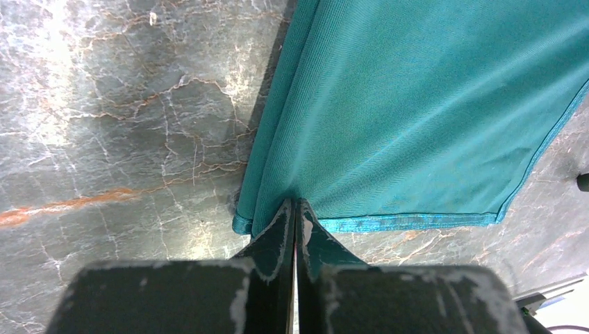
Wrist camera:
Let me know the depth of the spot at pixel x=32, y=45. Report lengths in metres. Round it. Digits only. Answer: 0.08
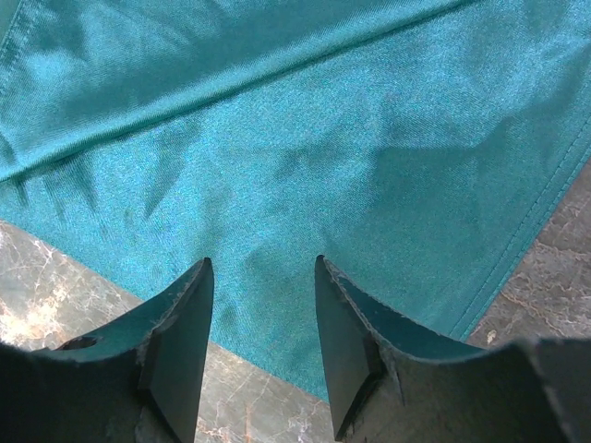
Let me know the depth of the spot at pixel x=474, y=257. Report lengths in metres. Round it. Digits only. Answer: 0.17
